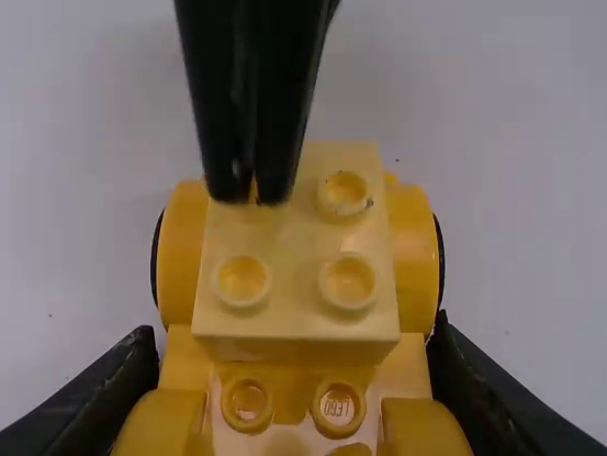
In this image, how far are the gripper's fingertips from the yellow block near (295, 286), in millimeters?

32 millimeters.

